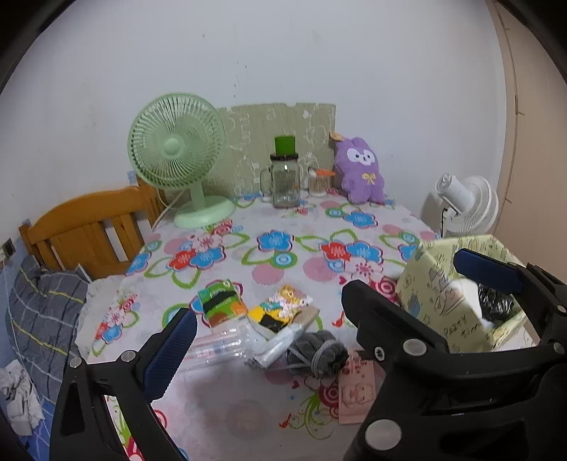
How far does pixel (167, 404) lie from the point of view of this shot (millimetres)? 168 mm.
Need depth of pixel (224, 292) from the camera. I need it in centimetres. 28.2 cm.
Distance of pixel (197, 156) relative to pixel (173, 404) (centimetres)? 41.9 cm.
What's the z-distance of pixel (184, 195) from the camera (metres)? 0.624 m.
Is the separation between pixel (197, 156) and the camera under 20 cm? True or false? False.
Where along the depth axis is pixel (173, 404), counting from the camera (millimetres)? 170 mm.
